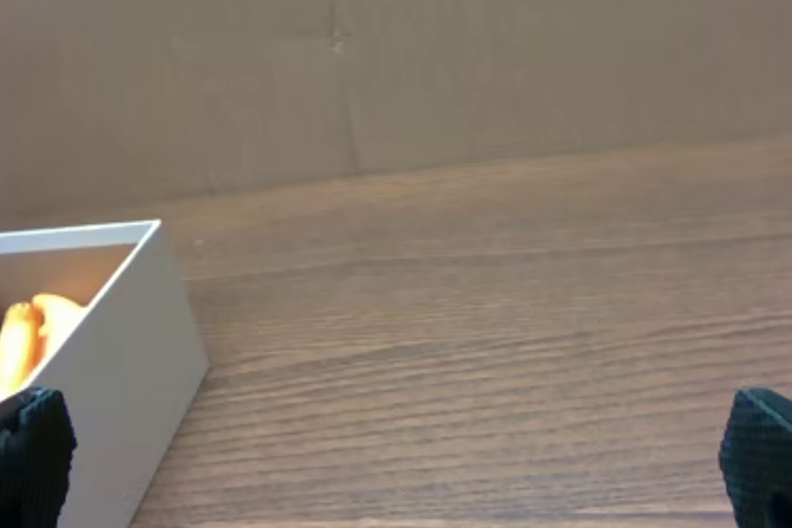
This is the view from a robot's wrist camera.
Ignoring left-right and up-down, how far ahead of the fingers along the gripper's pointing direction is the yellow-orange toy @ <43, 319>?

about 23.8 centimeters

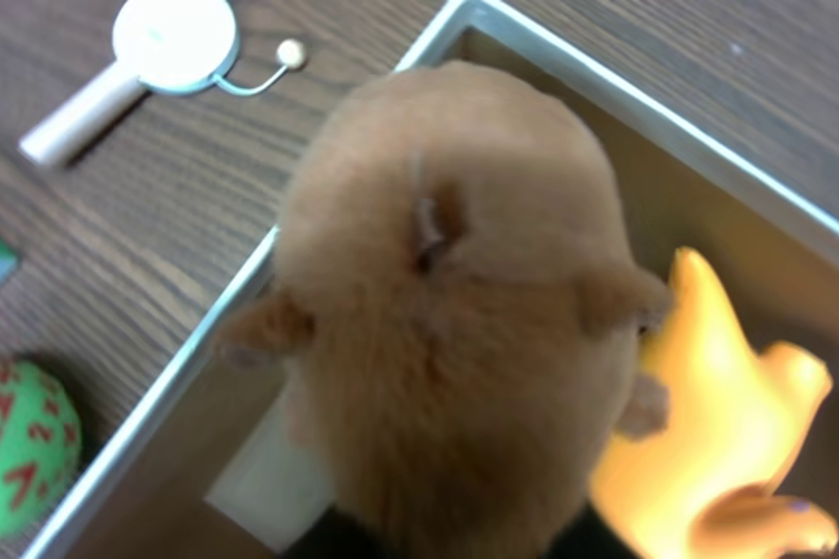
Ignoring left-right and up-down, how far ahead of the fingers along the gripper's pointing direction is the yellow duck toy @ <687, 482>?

about 3.5 centimeters

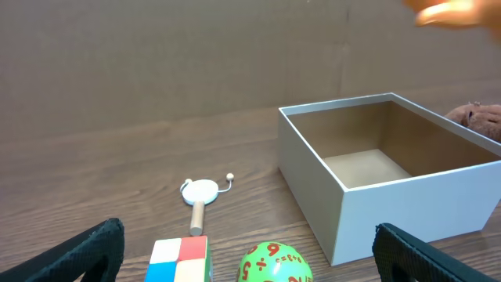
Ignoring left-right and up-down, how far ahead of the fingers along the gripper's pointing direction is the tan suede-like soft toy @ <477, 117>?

about 24.1 centimeters

